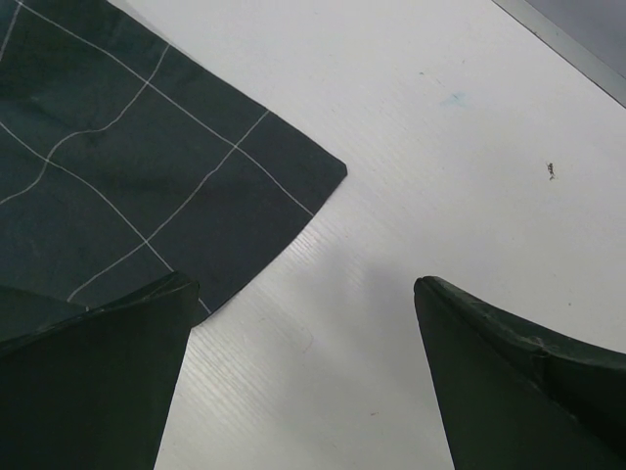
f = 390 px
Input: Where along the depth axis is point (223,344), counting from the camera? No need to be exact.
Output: 262 millimeters
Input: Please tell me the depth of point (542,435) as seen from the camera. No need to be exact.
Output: 70 millimeters
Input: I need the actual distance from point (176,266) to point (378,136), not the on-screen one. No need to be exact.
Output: 168 millimeters
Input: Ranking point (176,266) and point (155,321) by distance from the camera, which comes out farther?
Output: point (176,266)
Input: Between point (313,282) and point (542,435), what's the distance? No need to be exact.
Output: 198 millimeters
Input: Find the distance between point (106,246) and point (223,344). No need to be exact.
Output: 107 millimeters
